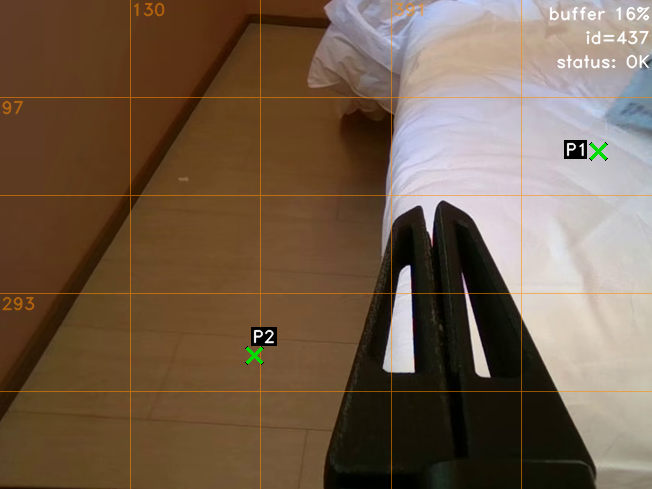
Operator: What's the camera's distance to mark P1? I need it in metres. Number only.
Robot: 0.573
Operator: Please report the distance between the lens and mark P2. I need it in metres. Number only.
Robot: 1.077
